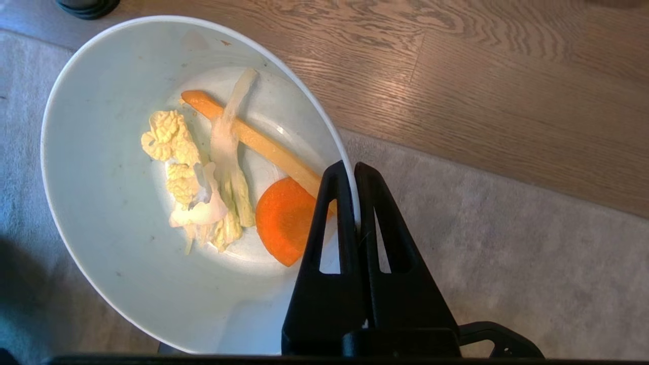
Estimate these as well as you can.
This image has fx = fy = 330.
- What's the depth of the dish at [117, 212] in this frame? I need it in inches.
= 5.8
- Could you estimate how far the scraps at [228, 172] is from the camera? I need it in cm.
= 15.3
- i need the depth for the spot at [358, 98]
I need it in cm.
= 79.5
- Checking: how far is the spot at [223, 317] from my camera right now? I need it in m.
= 0.153
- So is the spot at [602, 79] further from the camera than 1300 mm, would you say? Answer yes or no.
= no
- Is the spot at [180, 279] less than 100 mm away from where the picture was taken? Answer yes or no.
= no
